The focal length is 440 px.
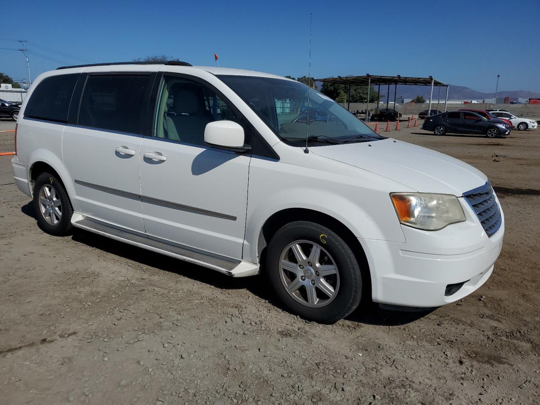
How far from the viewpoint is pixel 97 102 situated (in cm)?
446

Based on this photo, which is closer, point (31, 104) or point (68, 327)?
point (68, 327)

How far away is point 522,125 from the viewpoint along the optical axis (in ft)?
96.0

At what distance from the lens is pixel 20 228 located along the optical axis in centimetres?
554

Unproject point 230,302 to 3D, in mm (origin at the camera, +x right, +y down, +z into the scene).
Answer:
(-338, 851, 3693)

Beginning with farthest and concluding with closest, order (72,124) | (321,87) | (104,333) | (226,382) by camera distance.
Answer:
(321,87)
(72,124)
(104,333)
(226,382)

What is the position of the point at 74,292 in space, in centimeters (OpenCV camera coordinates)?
(-172, 79, 382)

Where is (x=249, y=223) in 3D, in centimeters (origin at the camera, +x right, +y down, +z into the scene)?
(-17, 17, 344)

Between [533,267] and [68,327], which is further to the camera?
[533,267]

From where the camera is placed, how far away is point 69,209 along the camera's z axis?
191 inches

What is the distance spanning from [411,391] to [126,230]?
2.97 metres

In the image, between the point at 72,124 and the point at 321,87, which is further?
the point at 321,87

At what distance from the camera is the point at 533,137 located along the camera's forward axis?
76.1 ft

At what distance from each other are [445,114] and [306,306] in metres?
24.4

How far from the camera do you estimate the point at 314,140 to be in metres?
3.49

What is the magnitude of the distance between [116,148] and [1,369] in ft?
6.84

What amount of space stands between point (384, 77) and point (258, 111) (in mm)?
36892

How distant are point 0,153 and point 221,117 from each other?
10695mm

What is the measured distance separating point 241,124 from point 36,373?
87.5 inches

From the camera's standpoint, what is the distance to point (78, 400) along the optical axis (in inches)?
96.6

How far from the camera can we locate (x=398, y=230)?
2.86 m

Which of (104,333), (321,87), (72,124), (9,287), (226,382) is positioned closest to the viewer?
(226,382)

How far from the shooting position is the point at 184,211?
12.3 feet
